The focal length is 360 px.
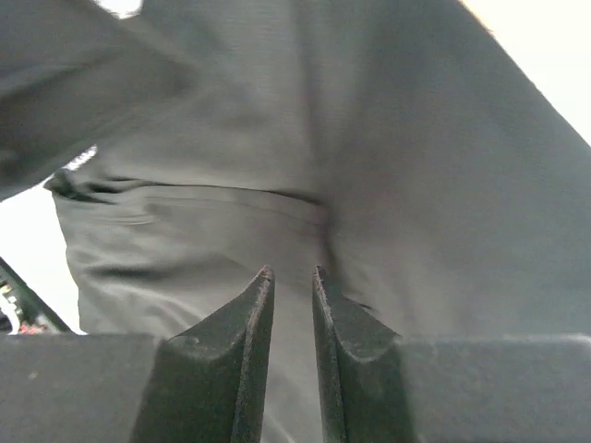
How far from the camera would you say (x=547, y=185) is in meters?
0.135

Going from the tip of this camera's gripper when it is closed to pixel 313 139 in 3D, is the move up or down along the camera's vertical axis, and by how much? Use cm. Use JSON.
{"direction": "up", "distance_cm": 5.8}

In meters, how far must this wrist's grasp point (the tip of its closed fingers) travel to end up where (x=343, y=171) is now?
0.053

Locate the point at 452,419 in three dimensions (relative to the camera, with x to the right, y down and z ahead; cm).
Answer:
(1.3, 1.6, 3.0)

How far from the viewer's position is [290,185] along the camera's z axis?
181 mm

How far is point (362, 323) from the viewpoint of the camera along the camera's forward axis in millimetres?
87

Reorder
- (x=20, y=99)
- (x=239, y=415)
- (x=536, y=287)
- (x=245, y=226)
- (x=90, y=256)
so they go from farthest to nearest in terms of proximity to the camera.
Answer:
(x=90, y=256)
(x=245, y=226)
(x=536, y=287)
(x=20, y=99)
(x=239, y=415)

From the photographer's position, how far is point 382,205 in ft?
0.540

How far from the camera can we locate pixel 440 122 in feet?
0.462

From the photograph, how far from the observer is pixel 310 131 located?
0.541ft

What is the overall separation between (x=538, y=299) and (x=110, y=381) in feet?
0.561

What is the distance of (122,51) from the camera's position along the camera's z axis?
4.16 inches

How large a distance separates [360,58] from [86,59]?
9.7cm

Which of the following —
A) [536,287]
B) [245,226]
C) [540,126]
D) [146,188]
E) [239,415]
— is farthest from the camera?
[146,188]

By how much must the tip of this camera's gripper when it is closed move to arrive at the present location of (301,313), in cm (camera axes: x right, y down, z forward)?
(0.5, 3.2, 6.3)

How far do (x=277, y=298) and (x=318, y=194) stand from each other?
2.90 inches

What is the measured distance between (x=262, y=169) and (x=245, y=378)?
0.410ft

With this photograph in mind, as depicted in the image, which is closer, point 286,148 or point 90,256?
point 286,148

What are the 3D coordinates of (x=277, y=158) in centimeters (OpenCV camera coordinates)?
(-0.9, -3.3, 17.8)

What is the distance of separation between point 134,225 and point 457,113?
0.205 m

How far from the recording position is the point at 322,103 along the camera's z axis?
15.7 centimetres

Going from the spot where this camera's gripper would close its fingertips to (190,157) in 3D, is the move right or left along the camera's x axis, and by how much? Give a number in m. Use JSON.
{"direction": "left", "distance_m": 0.057}

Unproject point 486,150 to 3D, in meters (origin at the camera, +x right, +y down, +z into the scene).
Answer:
(0.073, -0.029, 0.139)

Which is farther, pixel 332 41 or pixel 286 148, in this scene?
pixel 286 148

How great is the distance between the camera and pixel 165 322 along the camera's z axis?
274 mm

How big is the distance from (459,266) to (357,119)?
7.9 centimetres

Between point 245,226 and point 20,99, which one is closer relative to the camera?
point 20,99
